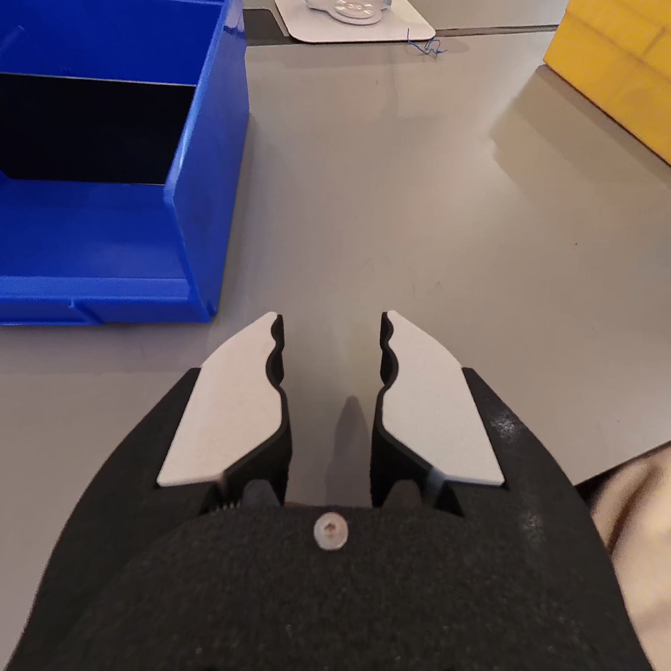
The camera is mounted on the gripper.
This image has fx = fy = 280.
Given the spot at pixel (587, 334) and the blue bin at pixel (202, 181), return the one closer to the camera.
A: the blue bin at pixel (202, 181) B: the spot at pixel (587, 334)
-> A
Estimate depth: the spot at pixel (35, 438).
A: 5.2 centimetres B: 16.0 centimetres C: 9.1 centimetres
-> B
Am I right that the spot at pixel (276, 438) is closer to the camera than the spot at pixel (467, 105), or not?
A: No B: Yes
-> B
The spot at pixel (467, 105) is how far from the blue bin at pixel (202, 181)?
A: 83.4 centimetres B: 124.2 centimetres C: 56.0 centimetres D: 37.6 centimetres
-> D
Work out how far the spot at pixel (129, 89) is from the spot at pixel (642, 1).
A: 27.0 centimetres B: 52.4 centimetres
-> B
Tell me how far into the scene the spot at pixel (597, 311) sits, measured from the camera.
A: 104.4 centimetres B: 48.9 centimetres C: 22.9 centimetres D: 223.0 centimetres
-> C
